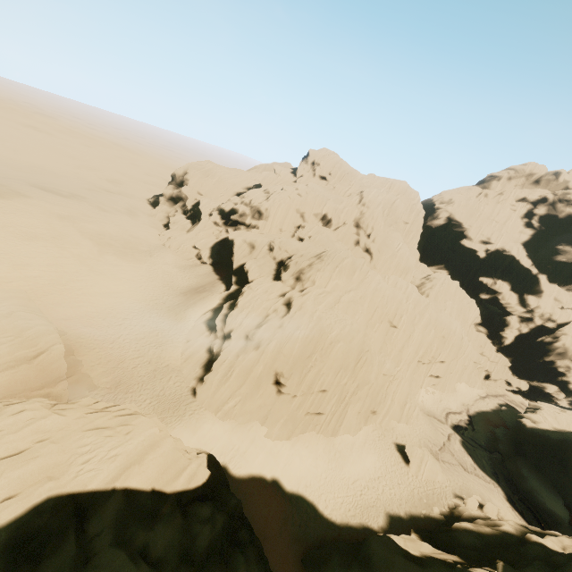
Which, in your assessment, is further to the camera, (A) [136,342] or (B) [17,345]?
(A) [136,342]

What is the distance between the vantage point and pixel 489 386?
52.3 m

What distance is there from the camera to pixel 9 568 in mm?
7090

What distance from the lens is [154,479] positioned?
10641 mm

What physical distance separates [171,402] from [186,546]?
636 inches

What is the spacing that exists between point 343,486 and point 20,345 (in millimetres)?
28230

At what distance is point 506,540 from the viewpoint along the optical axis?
72.0ft

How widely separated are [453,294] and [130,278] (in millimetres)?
55728

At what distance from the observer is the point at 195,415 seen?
23781mm

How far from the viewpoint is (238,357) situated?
27.1 meters

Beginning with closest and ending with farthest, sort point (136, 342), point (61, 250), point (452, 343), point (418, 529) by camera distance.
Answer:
point (418, 529) → point (136, 342) → point (61, 250) → point (452, 343)

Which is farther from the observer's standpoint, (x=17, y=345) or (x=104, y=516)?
(x=17, y=345)

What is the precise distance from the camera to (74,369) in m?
24.0

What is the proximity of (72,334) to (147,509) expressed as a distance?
74.6 feet

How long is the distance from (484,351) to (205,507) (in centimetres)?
5778

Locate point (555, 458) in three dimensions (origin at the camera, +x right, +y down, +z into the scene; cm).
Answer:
(3159, 2017, 3353)

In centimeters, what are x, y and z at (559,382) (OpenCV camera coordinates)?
(4836, 1702, 5066)

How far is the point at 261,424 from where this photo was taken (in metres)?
25.5

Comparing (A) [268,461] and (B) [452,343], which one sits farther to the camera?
(B) [452,343]

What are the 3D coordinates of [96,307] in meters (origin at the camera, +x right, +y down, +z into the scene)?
(-20.33, 2.26, 30.77)

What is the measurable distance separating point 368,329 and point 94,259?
1412 inches

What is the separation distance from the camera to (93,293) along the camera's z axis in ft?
104

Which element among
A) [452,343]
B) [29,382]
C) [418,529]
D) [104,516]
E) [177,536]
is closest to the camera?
[104,516]
